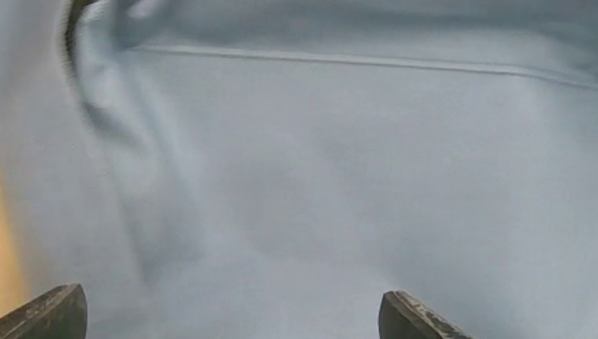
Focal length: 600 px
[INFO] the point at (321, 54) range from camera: 0.238 m
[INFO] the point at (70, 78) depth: 0.198 m
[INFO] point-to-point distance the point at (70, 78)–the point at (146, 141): 0.036 m
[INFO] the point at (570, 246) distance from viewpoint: 0.259 m
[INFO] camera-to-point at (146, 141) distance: 0.221 m
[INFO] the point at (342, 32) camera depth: 0.233 m
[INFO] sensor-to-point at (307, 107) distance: 0.242 m
